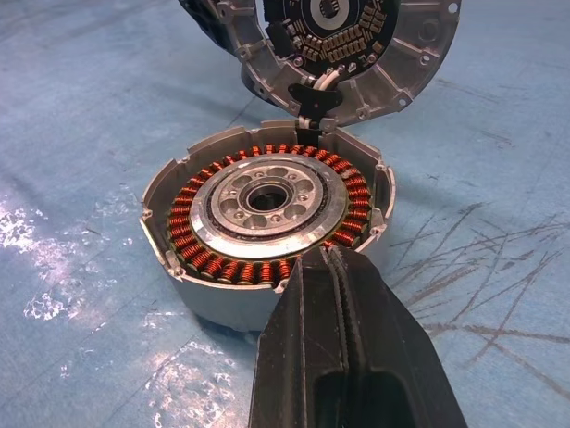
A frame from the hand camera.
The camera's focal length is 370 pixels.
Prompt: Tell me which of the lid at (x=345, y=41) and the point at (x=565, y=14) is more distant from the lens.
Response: The point at (x=565, y=14).

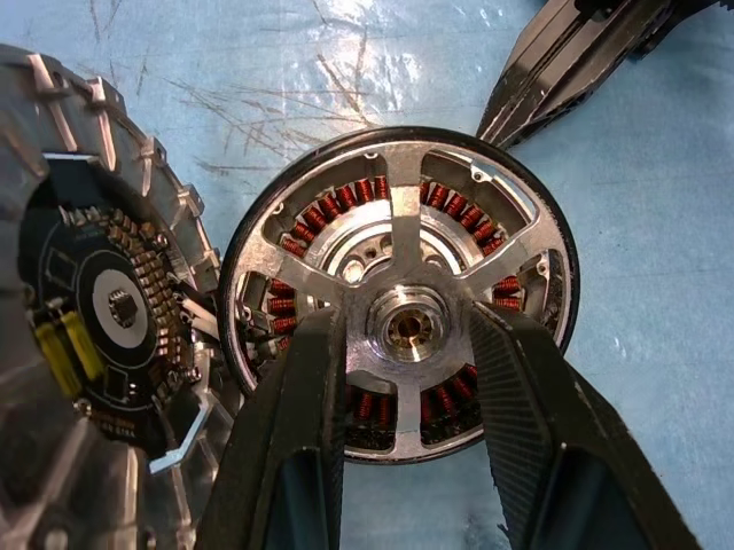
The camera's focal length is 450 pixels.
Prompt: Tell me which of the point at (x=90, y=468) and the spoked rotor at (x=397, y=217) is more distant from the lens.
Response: The spoked rotor at (x=397, y=217).

